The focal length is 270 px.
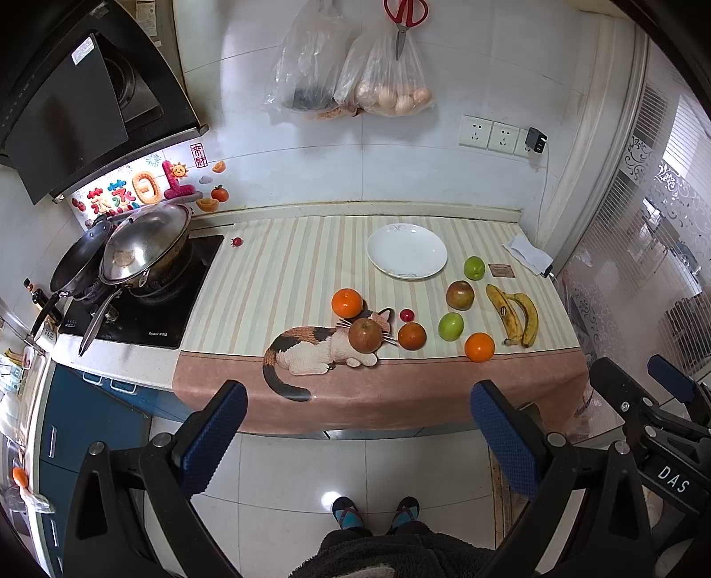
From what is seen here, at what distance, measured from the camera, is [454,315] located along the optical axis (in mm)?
523

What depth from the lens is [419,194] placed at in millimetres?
764

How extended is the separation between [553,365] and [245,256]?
83.9cm

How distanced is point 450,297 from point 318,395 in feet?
1.134

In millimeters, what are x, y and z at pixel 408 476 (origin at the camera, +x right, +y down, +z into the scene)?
(228, 773, 1014)

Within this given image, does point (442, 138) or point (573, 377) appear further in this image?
point (442, 138)

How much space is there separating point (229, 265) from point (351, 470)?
966mm

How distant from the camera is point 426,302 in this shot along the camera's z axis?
0.608 meters

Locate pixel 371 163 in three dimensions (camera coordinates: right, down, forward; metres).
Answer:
(0.041, -0.380, 0.681)

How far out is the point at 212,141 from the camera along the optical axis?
0.581m

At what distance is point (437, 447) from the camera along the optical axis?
3.571 ft

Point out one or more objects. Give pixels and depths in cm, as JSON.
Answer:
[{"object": "green apple", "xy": [474, 267], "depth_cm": 62.0}, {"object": "small red fruit", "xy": [407, 315], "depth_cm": 56.8}, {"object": "striped cloth", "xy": [284, 284], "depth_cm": 64.6}, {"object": "printed cat", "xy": [310, 351], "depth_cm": 53.9}, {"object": "brown apple", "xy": [460, 294], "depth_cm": 55.9}, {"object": "red apple", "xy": [365, 335], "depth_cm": 50.1}]

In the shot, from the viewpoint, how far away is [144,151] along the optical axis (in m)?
0.475

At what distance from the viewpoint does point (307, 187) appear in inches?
29.18

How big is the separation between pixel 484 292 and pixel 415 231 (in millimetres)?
254

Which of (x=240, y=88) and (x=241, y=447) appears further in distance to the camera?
(x=241, y=447)

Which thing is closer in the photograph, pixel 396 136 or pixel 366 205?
pixel 396 136

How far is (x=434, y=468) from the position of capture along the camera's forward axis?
3.382ft
